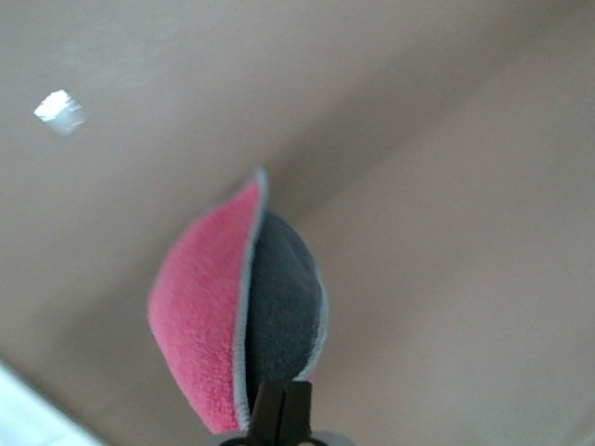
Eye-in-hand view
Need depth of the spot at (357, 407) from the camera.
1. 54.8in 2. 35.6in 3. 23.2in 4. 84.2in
3
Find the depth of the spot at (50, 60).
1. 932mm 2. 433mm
2
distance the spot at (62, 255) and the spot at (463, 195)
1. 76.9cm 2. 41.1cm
2
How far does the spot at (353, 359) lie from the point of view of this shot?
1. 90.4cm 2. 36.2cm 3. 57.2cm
3
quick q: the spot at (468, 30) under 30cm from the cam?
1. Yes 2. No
2
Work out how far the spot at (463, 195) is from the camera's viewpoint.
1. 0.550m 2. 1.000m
1
